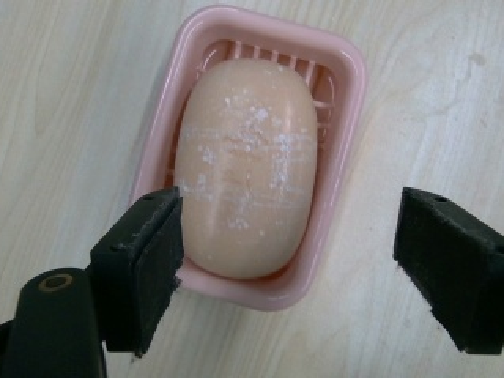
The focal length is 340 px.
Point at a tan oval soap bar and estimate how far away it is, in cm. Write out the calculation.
Pixel: (244, 172)
Endpoints: (245, 60), (245, 277)
Size in the image = 277 − 60 = 217 px
Physical size ≈ 8.9 cm
Depth = focal length × physical size / size in the image = 340 × 8.9 / 217 = 13.9 cm
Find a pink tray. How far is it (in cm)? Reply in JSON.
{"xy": [226, 33], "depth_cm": 15.2}
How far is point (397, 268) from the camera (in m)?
0.175
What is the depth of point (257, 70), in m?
0.137
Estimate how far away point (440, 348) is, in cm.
17.5
